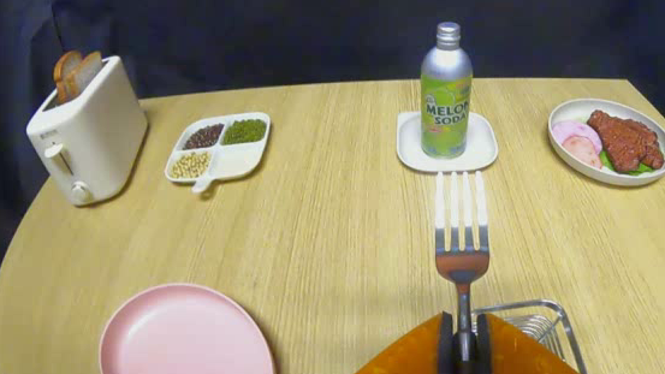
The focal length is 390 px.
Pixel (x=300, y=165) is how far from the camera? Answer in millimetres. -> 559 mm
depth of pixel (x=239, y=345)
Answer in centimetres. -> 34.7 cm
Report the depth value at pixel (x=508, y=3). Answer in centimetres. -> 58.6 cm
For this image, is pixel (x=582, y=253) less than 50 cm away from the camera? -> Yes
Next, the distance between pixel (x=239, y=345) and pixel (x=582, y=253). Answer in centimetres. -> 37.0 cm
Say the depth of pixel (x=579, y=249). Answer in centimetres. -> 35.9 cm
